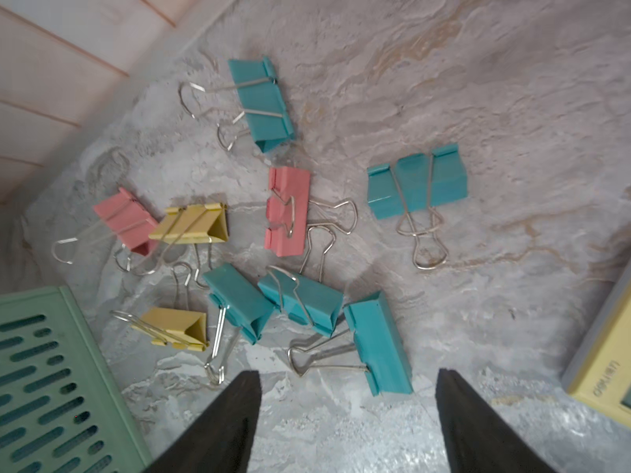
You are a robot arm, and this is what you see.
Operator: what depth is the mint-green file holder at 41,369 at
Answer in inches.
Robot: 8.0 inches
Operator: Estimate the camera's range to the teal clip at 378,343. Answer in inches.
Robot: 6.0 inches
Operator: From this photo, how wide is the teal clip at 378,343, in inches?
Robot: 1.1 inches
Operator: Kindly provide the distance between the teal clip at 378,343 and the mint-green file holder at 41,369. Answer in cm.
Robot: 26.0 centimetres
